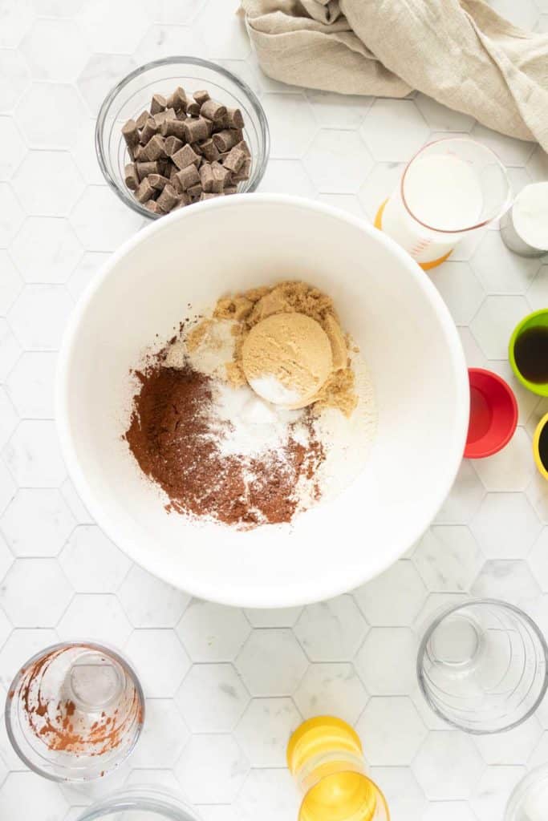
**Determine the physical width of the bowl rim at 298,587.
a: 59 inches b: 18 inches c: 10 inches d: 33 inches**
c

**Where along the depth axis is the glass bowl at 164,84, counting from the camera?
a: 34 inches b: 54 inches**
a

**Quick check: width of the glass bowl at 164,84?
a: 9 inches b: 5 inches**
b

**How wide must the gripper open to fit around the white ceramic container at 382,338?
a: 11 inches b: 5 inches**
a

